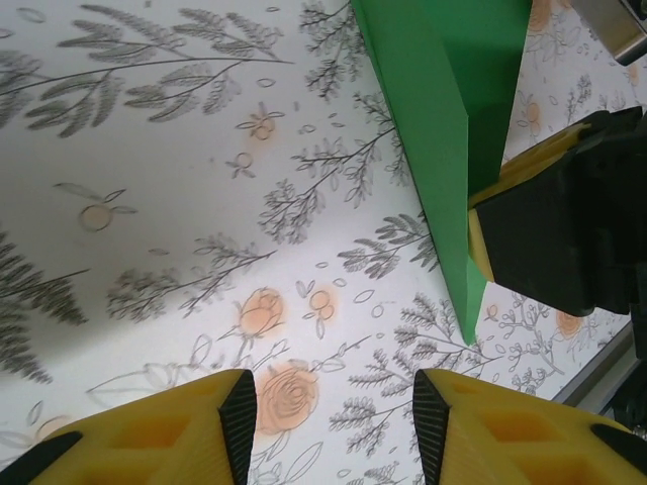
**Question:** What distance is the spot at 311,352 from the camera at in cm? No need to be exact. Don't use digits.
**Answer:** Seventeen centimetres

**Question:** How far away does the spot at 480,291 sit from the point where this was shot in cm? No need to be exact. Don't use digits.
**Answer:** Nineteen centimetres

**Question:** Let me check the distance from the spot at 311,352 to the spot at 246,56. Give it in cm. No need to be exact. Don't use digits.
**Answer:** Twelve centimetres

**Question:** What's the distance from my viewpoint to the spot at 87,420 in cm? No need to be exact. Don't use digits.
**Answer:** Seven centimetres

